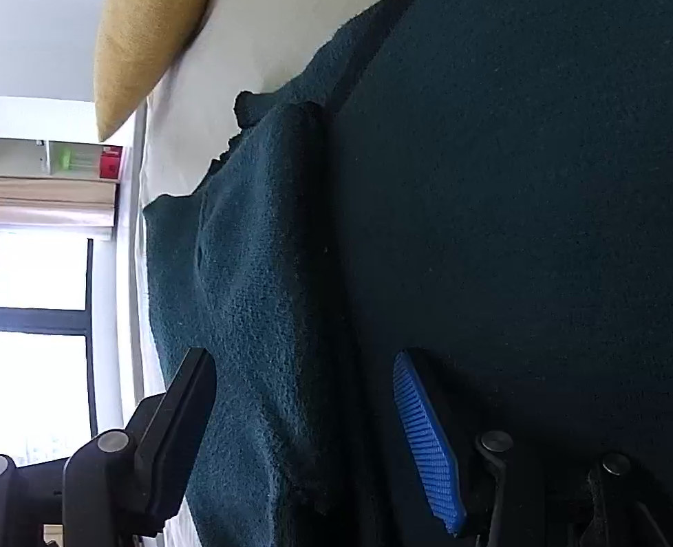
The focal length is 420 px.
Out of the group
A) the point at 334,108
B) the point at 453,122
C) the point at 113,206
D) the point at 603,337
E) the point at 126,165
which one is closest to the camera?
the point at 603,337

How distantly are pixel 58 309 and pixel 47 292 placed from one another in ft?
0.441

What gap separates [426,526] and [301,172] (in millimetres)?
120

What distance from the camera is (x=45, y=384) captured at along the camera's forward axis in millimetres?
1993

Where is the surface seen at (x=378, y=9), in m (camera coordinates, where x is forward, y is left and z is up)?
(0.127, -0.016, 0.091)

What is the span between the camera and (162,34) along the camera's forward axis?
41.7 centimetres

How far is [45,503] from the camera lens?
53mm

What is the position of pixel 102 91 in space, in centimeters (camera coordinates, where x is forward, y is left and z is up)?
(48.7, 32.4, 25.2)

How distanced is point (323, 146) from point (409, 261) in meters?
0.063

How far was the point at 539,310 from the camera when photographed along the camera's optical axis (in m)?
0.084

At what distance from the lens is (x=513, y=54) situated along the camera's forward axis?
8.6 centimetres

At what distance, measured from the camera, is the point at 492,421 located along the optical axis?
0.296 feet

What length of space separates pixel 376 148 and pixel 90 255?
2652 millimetres

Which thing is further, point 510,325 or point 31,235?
point 31,235

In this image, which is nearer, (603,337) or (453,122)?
(603,337)

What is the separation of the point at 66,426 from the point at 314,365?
256.5 centimetres

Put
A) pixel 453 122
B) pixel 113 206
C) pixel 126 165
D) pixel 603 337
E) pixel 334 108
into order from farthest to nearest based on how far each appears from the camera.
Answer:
pixel 113 206 → pixel 126 165 → pixel 334 108 → pixel 453 122 → pixel 603 337

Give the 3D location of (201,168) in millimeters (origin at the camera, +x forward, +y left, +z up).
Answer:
(338, 114, 88)

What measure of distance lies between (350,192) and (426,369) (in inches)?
2.65

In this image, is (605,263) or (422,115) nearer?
(605,263)

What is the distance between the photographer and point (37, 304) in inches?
81.98

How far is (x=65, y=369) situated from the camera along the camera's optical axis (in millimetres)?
2078

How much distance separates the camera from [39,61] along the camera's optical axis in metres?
1.419
